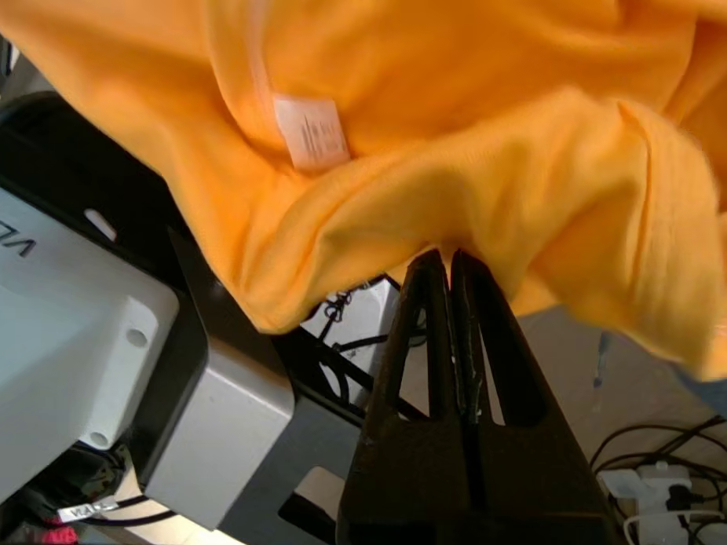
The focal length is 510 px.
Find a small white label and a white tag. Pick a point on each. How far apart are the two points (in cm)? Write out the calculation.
Small white label: at (625, 485), depth ~ 91.2 cm
White tag: at (308, 120), depth ~ 14.9 cm
Gap in the image plane ~ 59.3 cm
Depth gap = 91.2 - 14.9 = 76.3 cm
Distance = sqrt(gap in the image plane**2 + depth gap**2) = sqrt(59.3**2 + 76.3**2) = 96.6 cm
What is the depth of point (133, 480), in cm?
36.6
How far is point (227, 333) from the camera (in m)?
0.28
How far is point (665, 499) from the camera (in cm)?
90.5
